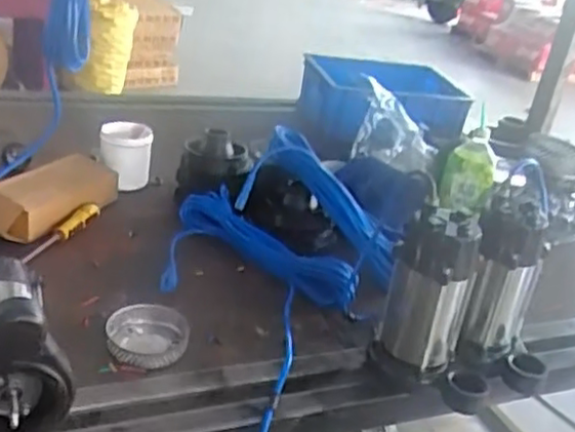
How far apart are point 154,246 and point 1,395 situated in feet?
1.382

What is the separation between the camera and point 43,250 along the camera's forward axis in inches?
41.79

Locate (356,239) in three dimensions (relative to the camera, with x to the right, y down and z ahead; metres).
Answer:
(0.114, 0.039, 1.174)

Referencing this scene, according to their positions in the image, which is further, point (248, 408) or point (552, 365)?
point (552, 365)

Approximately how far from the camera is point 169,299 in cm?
101.7

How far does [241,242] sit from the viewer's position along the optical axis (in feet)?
3.802

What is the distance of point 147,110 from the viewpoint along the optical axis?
159.8 cm

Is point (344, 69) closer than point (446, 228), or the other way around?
point (446, 228)

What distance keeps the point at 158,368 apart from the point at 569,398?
1661 mm

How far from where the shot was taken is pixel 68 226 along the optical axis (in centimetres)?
110.2

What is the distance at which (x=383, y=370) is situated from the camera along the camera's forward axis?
0.926m

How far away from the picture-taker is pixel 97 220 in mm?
1193

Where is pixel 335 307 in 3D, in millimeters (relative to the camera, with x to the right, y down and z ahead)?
(71, 133, 1034)

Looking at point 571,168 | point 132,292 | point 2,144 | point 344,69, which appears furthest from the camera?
point 344,69

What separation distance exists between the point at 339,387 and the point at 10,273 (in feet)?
1.440

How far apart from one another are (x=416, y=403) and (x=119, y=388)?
37.5 cm

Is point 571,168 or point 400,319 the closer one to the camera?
point 400,319

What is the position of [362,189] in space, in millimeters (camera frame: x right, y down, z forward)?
(144, -51, 1349)

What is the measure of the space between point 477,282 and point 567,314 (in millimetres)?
334

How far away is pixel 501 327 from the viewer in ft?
3.190

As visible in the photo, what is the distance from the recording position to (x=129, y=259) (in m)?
1.099

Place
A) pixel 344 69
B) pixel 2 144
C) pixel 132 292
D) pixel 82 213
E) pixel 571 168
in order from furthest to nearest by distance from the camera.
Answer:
pixel 344 69 > pixel 571 168 > pixel 2 144 > pixel 82 213 > pixel 132 292

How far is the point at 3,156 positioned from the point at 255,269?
51.8cm
